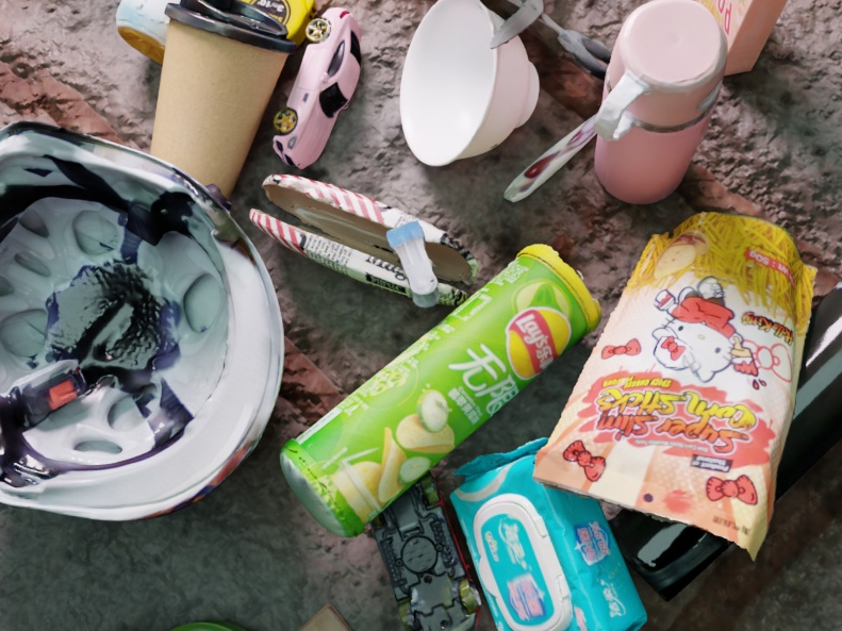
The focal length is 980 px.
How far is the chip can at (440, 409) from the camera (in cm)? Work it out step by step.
Opposite edges: (302, 504), (580, 277)
Physical size parallel to the image plane ≈ 22.7 cm
Size in the image = √((580 - 302)² + (504 - 277)²) = 359 px
Distance = focal length × physical size / size in the image = 980 × 22.7 / 359 = 62.0 cm
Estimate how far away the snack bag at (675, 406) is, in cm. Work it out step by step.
Opposite edges: (752, 216), (646, 514)
Physical size parallel to the image plane ≈ 18.9 cm
Size in the image = √((752 - 646)² + (514 - 216)²) = 316 px
Distance = focal length × physical size / size in the image = 980 × 18.9 / 316 = 58.6 cm
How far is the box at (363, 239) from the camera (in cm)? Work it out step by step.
Opposite edges: (263, 188), (477, 275)
Physical size parallel to the image plane ≈ 16.0 cm
Size in the image = √((477 - 263)² + (275 - 188)²) = 231 px
Distance = focal length × physical size / size in the image = 980 × 16.0 / 231 = 67.9 cm
